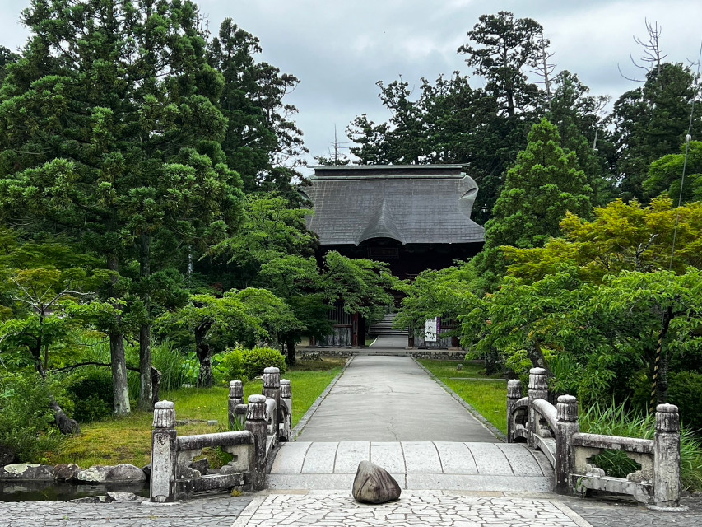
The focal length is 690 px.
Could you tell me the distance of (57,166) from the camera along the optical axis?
43.3 feet

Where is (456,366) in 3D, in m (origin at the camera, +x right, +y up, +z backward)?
(4.04, -3.93, -26.34)

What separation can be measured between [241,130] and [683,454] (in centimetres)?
2915

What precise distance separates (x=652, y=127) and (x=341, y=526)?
106 feet

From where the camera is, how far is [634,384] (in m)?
10.5

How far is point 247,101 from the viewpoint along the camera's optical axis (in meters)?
34.6

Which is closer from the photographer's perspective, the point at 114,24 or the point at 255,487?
the point at 255,487

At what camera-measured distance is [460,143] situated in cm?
4719

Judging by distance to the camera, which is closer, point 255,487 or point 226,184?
point 255,487

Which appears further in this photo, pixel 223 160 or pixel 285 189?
pixel 285 189

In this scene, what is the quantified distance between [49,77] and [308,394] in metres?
9.28

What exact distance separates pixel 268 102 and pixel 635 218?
2900 cm

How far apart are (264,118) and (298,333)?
14.0 metres

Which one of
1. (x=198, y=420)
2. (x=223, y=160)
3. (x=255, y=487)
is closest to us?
(x=255, y=487)

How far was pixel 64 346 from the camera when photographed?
45.1ft

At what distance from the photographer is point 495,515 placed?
6.99 meters

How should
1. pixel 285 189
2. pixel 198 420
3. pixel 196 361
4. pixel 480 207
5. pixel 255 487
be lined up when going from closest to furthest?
pixel 255 487, pixel 198 420, pixel 196 361, pixel 285 189, pixel 480 207

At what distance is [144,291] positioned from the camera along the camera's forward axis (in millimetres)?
14555

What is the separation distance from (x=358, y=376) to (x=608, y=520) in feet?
47.8

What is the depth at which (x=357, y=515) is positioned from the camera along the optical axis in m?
6.94

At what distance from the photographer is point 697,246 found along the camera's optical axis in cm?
1131

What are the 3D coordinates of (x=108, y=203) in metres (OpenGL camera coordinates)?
(-4.83, 1.19, -13.67)

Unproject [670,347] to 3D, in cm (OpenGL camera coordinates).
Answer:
(429, -112, -923)
